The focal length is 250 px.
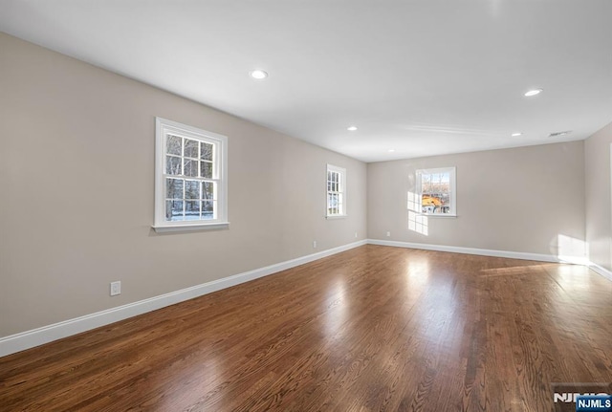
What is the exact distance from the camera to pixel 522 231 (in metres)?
5.71

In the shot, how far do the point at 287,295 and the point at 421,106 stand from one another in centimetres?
317

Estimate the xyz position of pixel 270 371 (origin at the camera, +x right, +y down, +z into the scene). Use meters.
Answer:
(-0.26, 1.21, 1.85)

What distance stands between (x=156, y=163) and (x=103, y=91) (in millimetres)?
843

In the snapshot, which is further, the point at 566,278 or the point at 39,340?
the point at 566,278

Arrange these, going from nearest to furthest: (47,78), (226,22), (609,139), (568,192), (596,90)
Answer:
(226,22) → (47,78) → (596,90) → (609,139) → (568,192)

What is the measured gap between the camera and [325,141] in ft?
17.9

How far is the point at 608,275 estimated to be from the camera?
4141 millimetres

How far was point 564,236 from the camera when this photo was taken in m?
5.30

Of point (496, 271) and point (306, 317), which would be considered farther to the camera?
point (496, 271)

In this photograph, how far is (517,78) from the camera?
2.71 meters

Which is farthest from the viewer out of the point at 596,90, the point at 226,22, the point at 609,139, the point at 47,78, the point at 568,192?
the point at 568,192

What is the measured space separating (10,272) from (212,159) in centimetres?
229

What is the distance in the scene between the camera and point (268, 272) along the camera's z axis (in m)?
4.46

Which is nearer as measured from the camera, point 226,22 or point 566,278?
point 226,22

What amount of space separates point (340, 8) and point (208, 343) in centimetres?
287

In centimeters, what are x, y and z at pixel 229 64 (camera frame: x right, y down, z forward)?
(-75, -140, 250)

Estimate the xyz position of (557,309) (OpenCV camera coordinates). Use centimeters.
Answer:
(290, 119, 293)

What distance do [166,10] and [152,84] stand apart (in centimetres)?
136

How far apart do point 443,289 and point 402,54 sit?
309 centimetres

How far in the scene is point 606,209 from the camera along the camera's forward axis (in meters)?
4.20

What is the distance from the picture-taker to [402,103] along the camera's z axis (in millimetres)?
3418

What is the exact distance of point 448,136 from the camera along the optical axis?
4930mm
